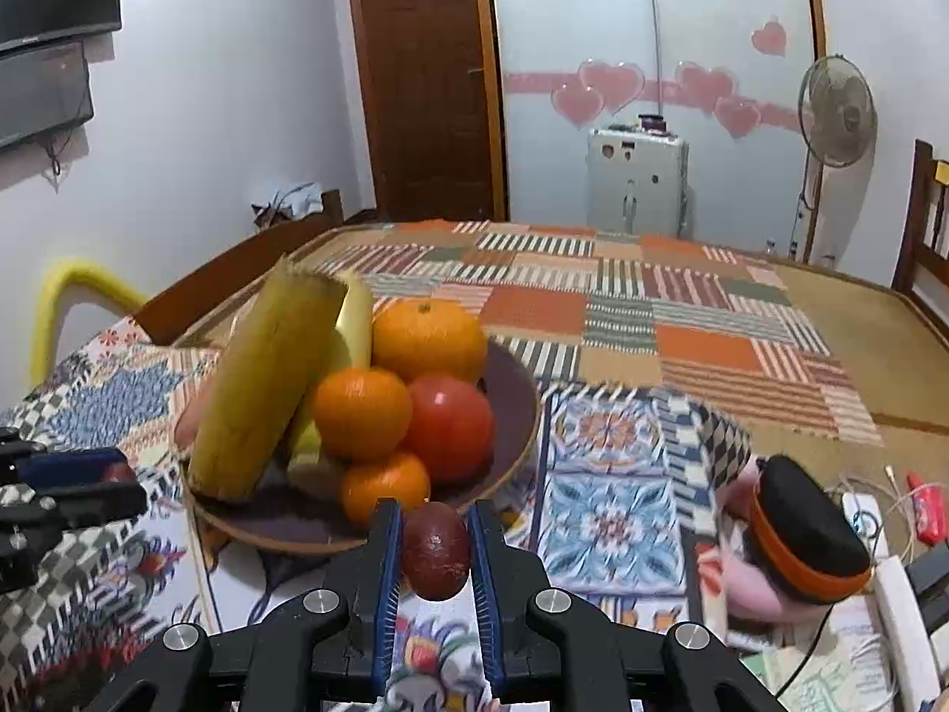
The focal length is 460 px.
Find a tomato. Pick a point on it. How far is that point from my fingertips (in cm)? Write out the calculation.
Where the fingertips would meet: at (432, 531), depth ≈ 12.9 cm
Tomato: at (449, 436), depth ≈ 18.3 cm
Ahead = object depth - fingertip depth = 18.3 - 12.9 = 5.4 cm
Right of the fingertips ≈ 0.7 cm
Down from the fingertips ≈ -2.4 cm
Total distance = √(ahead² + right² + down²) = √(5.4² + 0.7² + (-2.4)²) = 6.0 cm
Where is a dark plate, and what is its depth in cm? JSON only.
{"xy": [280, 519], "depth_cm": 19.0}
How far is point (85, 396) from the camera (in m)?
0.33
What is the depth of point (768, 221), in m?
1.50
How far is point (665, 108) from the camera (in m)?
1.42
